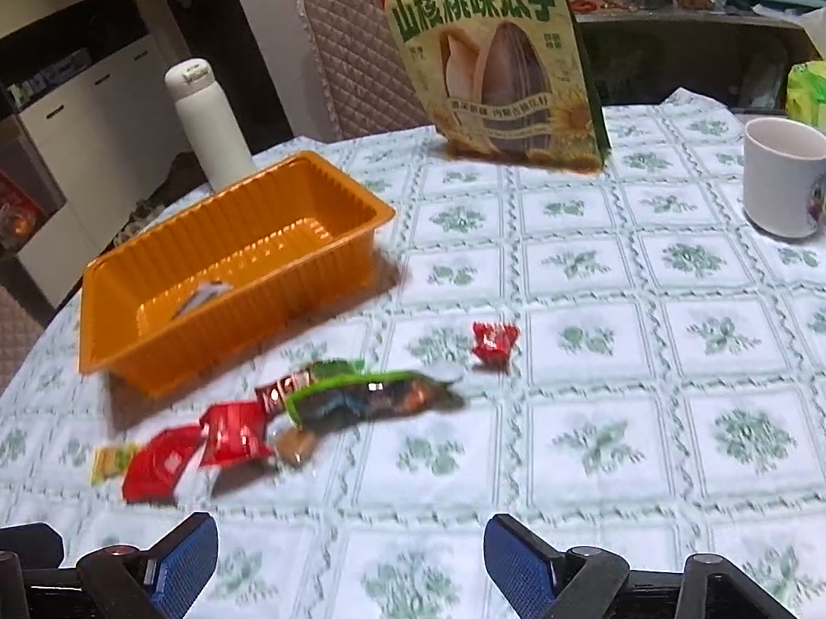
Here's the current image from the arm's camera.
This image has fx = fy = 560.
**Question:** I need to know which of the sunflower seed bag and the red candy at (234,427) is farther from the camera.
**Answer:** the sunflower seed bag

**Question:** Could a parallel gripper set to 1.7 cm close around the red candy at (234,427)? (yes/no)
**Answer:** no

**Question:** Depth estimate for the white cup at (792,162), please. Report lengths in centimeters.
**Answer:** roughly 29.7 cm

